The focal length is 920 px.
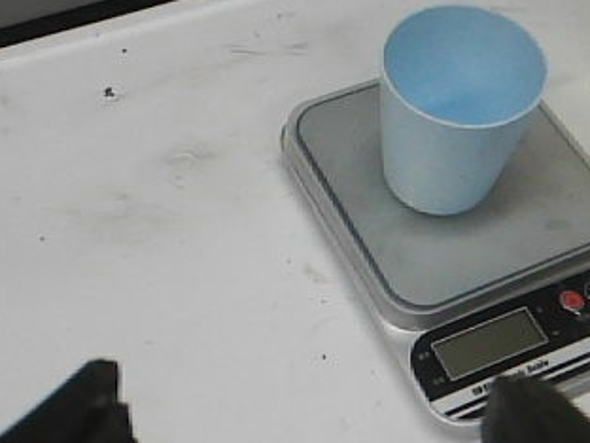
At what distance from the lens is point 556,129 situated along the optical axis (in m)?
0.503

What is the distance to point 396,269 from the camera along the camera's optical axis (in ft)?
1.473

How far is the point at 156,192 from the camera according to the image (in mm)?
518

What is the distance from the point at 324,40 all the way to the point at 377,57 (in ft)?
0.119

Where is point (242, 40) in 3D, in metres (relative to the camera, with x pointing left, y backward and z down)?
(0.033, -0.589, -0.115)

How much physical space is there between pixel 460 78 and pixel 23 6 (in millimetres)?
277

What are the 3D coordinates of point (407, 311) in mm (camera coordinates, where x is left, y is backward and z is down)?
(-53, -438, 43)

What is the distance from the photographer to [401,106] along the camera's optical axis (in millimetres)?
403

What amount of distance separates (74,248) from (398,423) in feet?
0.630

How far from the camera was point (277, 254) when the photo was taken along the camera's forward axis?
496mm

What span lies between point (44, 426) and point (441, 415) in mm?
344

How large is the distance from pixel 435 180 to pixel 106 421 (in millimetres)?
347

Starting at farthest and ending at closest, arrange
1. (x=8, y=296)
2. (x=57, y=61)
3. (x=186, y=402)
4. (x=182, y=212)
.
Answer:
1. (x=57, y=61)
2. (x=182, y=212)
3. (x=8, y=296)
4. (x=186, y=402)

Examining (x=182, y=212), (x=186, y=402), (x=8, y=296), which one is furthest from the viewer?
(x=182, y=212)

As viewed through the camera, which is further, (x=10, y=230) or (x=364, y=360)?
(x=10, y=230)

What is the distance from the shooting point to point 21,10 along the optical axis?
571 mm

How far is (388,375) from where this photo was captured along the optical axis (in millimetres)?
456

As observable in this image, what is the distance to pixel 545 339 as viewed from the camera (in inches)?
17.55

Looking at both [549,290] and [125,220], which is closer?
[549,290]

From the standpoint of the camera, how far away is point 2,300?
1.559 feet

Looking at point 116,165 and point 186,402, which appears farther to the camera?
point 116,165

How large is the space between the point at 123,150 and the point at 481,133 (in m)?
0.223

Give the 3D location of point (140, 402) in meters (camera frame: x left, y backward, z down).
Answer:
(0.073, -0.444, 0.086)
